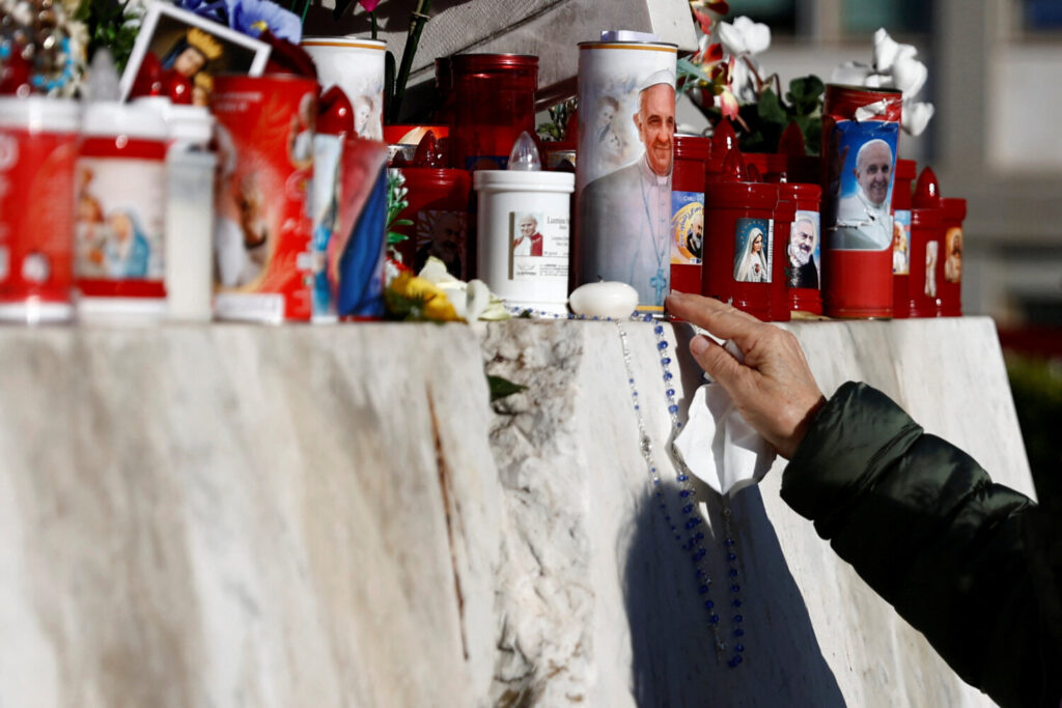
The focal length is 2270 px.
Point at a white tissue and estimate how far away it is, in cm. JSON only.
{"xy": [722, 443], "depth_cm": 205.0}
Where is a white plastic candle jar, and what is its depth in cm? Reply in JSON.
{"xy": [525, 235], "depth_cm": 203.9}
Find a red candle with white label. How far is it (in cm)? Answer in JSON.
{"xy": [121, 213], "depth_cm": 157.2}
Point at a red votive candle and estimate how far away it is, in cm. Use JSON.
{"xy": [858, 200], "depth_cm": 240.0}
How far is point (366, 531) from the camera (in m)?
1.693
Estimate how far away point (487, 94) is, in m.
2.228
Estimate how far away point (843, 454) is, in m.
1.998
